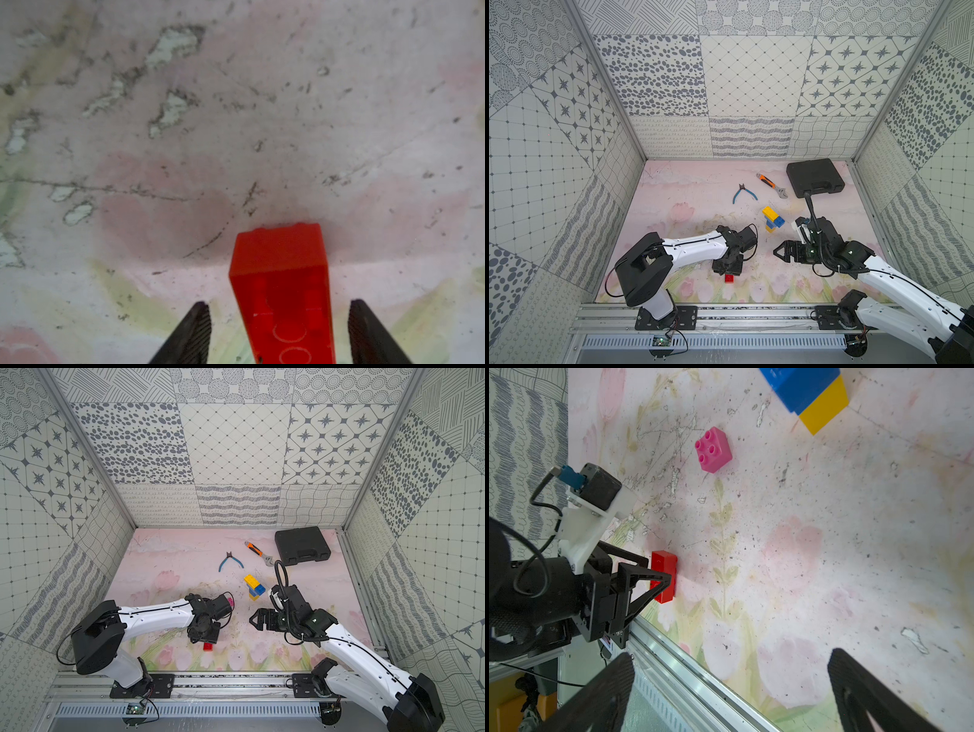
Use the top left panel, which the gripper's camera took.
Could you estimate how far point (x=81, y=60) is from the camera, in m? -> I'd say 0.085 m.
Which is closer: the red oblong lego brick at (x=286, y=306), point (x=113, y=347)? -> Closer: the red oblong lego brick at (x=286, y=306)
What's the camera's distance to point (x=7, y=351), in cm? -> Its depth is about 16.5 cm.
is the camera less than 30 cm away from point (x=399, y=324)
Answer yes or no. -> Yes
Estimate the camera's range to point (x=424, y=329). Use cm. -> Around 12.1 cm.
